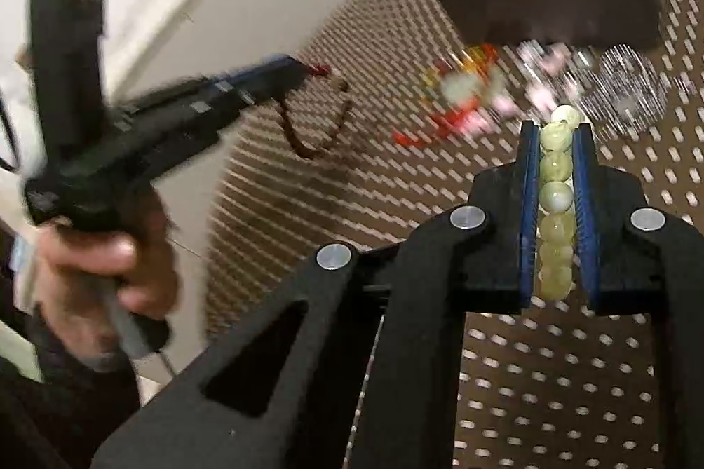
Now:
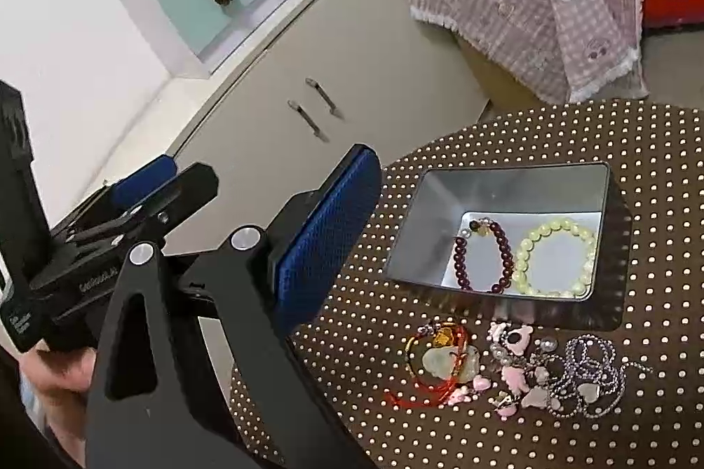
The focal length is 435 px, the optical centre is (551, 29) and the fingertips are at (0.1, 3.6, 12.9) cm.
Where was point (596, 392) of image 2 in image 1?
[633, 105]
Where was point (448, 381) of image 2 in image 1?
[466, 106]
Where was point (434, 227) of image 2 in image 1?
out of view
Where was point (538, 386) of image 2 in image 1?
[568, 104]
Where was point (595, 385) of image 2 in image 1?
[632, 97]
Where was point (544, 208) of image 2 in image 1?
out of view
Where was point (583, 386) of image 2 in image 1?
[619, 98]
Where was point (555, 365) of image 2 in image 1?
[589, 82]
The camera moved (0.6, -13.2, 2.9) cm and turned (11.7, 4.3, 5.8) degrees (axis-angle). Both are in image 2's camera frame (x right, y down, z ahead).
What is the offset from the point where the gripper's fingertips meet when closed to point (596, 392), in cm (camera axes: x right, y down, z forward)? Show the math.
Match in image 1: (633, 105)
Lens distortion: too large to triangulate
Depth by eye: about 18.7 cm
Right of the camera: about 2.6 cm
Down from the camera: about 21.3 cm
From the fingertips = (right, down, depth) - fingertips = (2.6, 21.3, 18.7) - (0.1, 3.6, 12.9) = (2.5, 17.7, 5.8) cm
Would closing now pinch that exact spot? no
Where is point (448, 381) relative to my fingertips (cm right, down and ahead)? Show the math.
Match in image 1: (466, 106)
Lens distortion: too large to triangulate
Depth by eye: about 21.0 cm
Right of the camera: about -6.8 cm
Down from the camera: about 23.3 cm
From the fingertips = (right, down, depth) - fingertips = (-6.8, 23.3, 21.0) - (0.1, 3.6, 12.9) = (-6.9, 19.7, 8.1) cm
Would closing now pinch that exact spot? no
